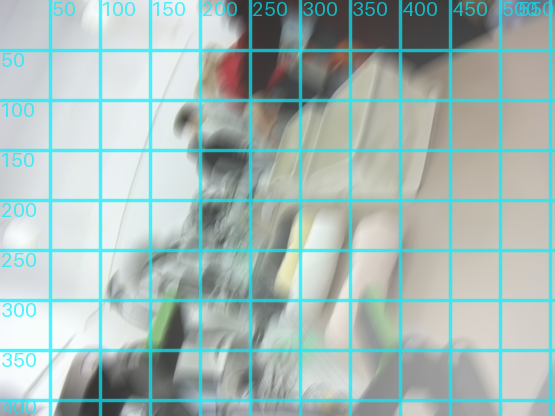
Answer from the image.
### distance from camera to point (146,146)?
roughly 4.62 m

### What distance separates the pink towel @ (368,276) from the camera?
roughly 0.46 m

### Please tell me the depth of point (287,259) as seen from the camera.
roughly 0.83 m

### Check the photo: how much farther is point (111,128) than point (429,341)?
roughly 4.05 m

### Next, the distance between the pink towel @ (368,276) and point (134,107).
roughly 5.07 m

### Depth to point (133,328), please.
roughly 4.21 m

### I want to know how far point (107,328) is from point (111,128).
roughly 3.09 m

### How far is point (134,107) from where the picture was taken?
roughly 4.51 m

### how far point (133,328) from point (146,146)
roughly 2.84 m

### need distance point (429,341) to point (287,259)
roughly 0.50 m

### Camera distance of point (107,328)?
roughly 3.93 m

